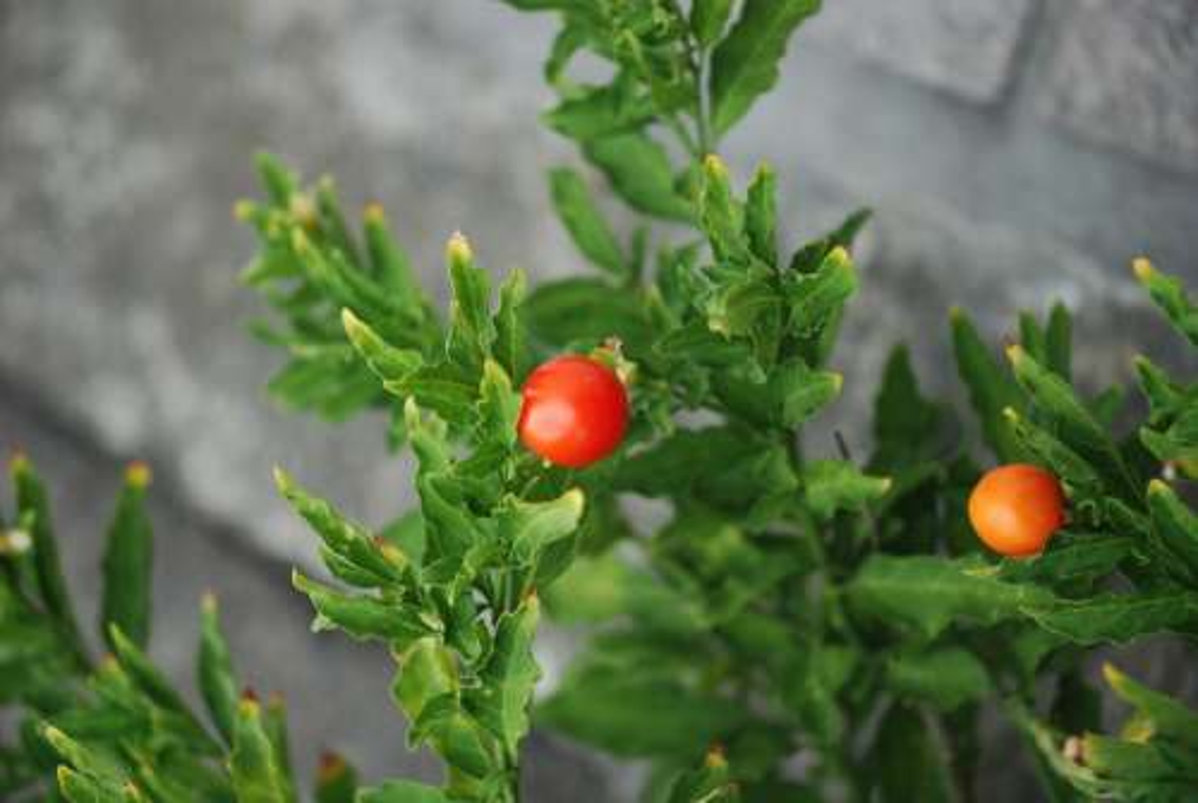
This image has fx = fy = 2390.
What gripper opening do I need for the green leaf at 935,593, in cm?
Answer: 1.2 centimetres wide.
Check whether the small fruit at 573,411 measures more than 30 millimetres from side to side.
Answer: no
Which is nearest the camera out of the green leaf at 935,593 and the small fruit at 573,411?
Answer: Closer: the small fruit
